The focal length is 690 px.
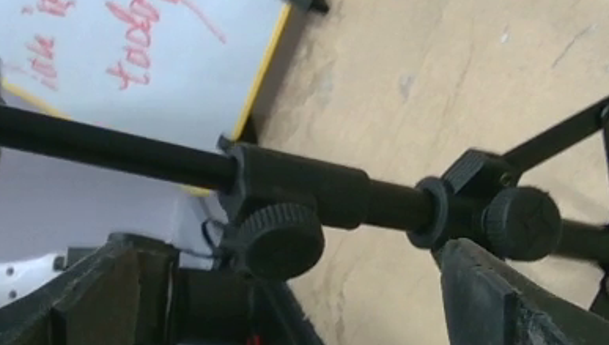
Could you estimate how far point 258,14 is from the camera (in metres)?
0.550

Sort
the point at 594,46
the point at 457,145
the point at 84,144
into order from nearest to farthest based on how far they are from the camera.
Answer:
the point at 84,144, the point at 594,46, the point at 457,145

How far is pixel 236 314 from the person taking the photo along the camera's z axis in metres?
0.525

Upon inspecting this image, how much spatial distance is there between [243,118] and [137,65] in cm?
10.6

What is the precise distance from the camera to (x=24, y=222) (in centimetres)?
77.3

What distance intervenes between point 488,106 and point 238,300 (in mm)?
269

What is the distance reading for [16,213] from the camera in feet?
2.512

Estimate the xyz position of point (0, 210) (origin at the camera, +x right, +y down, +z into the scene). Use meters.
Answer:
(-0.340, 0.042, 0.758)

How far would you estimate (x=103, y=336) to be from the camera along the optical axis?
121mm

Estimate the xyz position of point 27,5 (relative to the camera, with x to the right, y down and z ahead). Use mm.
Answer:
(-250, -150, 615)

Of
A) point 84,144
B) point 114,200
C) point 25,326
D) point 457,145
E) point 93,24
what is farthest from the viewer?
point 114,200

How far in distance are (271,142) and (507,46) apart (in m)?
0.290

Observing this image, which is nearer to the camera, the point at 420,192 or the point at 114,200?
the point at 420,192

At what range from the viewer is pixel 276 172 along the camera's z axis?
18.1 centimetres

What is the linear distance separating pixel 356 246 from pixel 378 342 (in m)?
0.066

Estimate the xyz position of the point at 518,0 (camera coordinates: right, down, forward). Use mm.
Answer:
(103, -83, 332)

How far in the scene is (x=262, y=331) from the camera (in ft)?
1.720

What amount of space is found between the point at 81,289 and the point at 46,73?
582mm

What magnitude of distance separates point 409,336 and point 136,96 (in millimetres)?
361

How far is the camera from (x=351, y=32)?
48.9 centimetres

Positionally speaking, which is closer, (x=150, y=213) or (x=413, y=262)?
(x=413, y=262)

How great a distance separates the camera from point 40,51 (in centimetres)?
63.3

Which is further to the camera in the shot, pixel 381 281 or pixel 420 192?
pixel 381 281
